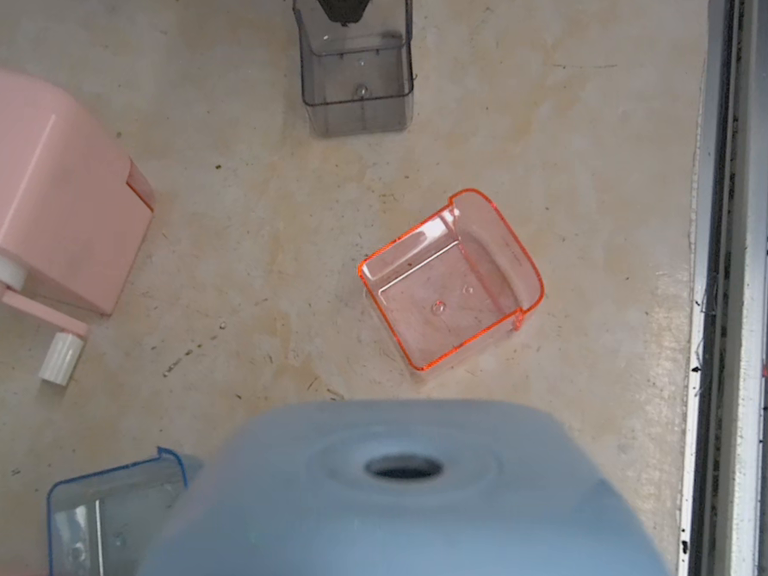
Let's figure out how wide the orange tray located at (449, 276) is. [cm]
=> ~7 cm
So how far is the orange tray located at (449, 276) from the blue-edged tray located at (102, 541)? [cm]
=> ~17 cm
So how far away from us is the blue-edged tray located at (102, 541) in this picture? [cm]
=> ~23 cm
